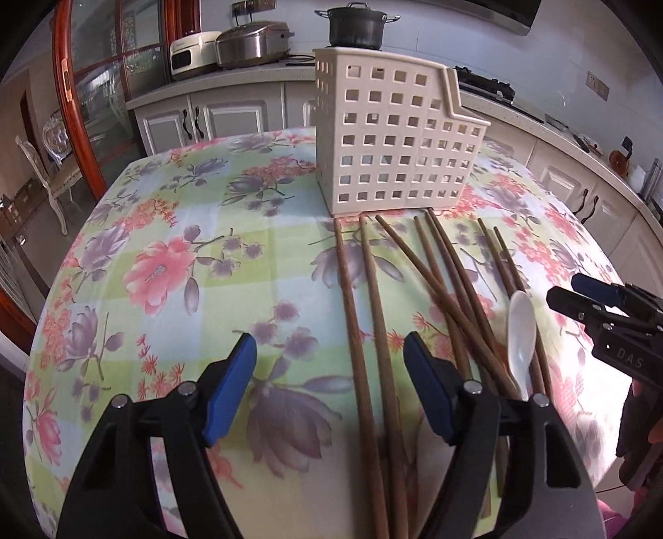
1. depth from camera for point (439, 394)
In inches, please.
Approx. 3.0 in
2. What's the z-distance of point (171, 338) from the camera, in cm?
Approx. 14.9 cm
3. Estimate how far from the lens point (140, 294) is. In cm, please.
Approx. 16.9 cm
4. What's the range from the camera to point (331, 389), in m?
Approx. 0.136 m
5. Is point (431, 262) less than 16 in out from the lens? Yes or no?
Yes
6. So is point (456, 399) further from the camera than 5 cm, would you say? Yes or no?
Yes
